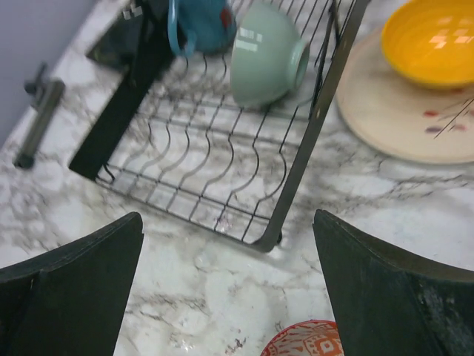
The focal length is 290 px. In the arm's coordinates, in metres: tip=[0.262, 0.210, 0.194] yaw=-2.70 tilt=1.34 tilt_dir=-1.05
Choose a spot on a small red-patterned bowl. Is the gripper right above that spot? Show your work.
Small red-patterned bowl: at (312, 337)
Going straight down, the gripper lands at: (292, 271)
Error right in the picture ≈ 0.017 m
Error up in the picture ≈ -0.061 m
Picture right, in the arm's axes = (cos(yaw), sin(yaw)) = (cos(-2.70), sin(-2.70)) = (-0.904, -0.427)
Picture up, in the arm's axes = (-sin(yaw), cos(yaw)) = (0.427, -0.904)
Move = error right * picture right + error up * picture up = 0.017 * (-0.904, -0.427) + (-0.061) * (0.427, -0.904) = (-0.041, 0.048) m
New position = tip + move = (0.262, 0.210) + (-0.041, 0.048) = (0.221, 0.258) m
Distance to move = sqrt((-0.041)^2 + 0.048^2) = 0.063 m
Lined up (within 0.02 m)? 0.063 >= 0.02, so no
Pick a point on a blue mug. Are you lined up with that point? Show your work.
Blue mug: at (206, 21)
Going straight down, the gripper lands at: (292, 271)
Error right in the picture ≈ -0.074 m
Error up in the picture ≈ 0.328 m
Picture right, in the arm's axes = (cos(yaw), sin(yaw)) = (cos(-2.70), sin(-2.70)) = (-0.904, -0.427)
Picture up, in the arm's axes = (-sin(yaw), cos(yaw)) = (0.427, -0.904)
Move = error right * picture right + error up * picture up = -0.074 * (-0.904, -0.427) + 0.328 * (0.427, -0.904) = (0.207, -0.265) m
New position = tip + move = (0.262, 0.210) + (0.207, -0.265) = (0.469, -0.055) m
Distance to move = sqrt(0.207^2 + (-0.265)^2) = 0.336 m
Lined up (within 0.02 m)? 0.336 >= 0.02, so no
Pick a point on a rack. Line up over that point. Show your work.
Rack: at (219, 165)
Going straight down, the gripper lands at: (292, 271)
Error right in the picture ≈ -0.084 m
Error up in the picture ≈ 0.141 m
Picture right, in the arm's axes = (cos(yaw), sin(yaw)) = (cos(-2.70), sin(-2.70)) = (-0.904, -0.427)
Picture up, in the arm's axes = (-sin(yaw), cos(yaw)) = (0.427, -0.904)
Move = error right * picture right + error up * picture up = -0.084 * (-0.904, -0.427) + 0.141 * (0.427, -0.904) = (0.136, -0.092) m
New position = tip + move = (0.262, 0.210) + (0.136, -0.092) = (0.398, 0.118) m
Distance to move = sqrt(0.136^2 + (-0.092)^2) = 0.164 m
Already lined up (within 0.02 m)? 0.164 >= 0.02, so no
